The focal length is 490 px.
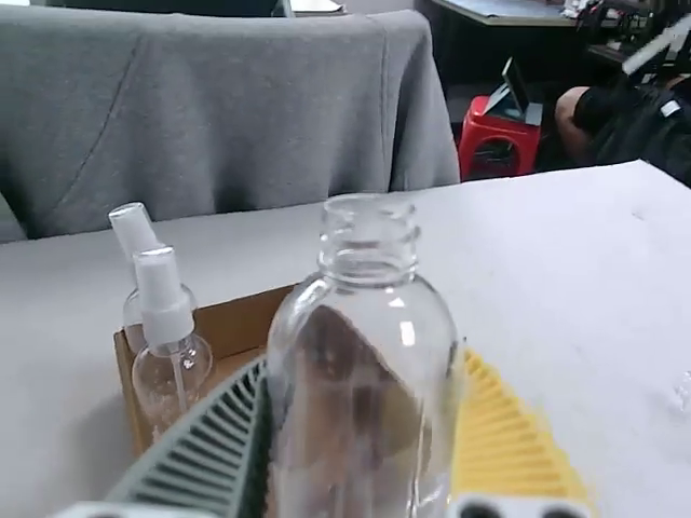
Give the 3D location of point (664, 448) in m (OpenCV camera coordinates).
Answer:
(0.211, 0.125, 0.324)

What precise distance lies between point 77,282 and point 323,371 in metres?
0.427

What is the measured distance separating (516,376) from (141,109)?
412 millimetres

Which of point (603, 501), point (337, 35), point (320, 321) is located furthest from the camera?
point (337, 35)

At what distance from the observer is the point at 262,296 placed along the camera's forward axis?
1.233ft

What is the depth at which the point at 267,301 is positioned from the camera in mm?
381

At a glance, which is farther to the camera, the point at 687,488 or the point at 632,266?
the point at 632,266

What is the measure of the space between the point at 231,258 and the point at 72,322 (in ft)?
0.494

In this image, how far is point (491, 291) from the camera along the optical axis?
1.476 feet

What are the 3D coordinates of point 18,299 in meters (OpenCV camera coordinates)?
(-0.288, 0.034, 0.429)

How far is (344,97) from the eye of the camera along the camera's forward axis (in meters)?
0.508

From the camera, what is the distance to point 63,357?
1.210 feet

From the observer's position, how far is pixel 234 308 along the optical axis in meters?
0.376

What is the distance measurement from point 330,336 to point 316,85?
0.435 meters

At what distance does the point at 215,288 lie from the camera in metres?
0.451

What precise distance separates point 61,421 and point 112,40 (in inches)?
11.97

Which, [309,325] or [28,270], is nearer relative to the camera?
[309,325]

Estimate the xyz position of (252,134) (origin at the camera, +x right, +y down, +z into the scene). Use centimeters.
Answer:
(-9.9, -13.2, 50.8)

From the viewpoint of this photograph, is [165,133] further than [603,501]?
Yes

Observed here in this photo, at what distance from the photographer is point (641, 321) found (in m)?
0.419

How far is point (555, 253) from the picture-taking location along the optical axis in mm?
499

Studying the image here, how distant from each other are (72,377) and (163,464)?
0.319 metres

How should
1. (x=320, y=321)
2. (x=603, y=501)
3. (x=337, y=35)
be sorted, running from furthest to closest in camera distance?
(x=337, y=35)
(x=603, y=501)
(x=320, y=321)
